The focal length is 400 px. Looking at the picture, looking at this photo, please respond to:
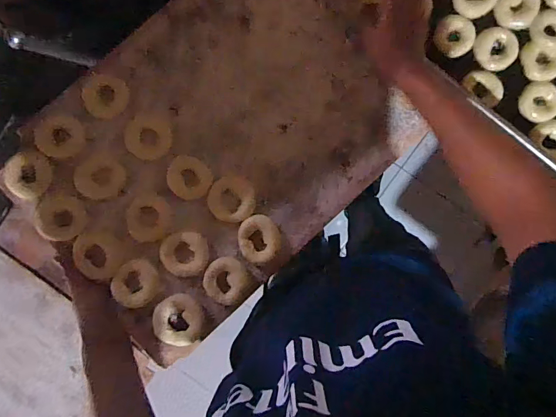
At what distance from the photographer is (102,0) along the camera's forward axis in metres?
0.739

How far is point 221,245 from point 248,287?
0.248 ft

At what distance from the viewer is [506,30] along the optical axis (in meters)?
0.678

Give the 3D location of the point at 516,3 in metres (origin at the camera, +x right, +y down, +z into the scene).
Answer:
(0.425, -0.366, 0.665)

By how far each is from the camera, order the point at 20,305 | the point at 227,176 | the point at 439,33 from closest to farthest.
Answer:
the point at 227,176 < the point at 439,33 < the point at 20,305

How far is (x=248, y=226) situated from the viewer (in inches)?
24.65

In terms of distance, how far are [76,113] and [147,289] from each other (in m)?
0.292

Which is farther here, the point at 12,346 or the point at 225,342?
the point at 12,346

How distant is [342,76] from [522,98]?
13.69 inches

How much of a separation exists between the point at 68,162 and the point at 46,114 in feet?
0.261

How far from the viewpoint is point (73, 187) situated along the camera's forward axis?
630 millimetres

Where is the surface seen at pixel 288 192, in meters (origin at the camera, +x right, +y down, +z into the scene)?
(0.018, -0.028, 0.637)

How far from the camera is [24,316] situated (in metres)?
1.065

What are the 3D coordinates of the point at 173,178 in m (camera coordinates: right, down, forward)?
(-0.161, -0.050, 0.630)

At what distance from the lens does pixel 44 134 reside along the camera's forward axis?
621 millimetres

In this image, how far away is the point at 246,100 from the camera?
0.635m

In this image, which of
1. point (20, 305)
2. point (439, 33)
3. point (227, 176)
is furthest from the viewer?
point (20, 305)

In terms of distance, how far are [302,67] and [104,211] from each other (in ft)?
1.259

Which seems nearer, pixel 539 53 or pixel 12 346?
pixel 539 53

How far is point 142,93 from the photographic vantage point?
63.6 cm

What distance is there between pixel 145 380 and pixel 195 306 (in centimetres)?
12.0

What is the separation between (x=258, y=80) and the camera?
635 millimetres

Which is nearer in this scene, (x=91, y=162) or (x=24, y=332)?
(x=91, y=162)
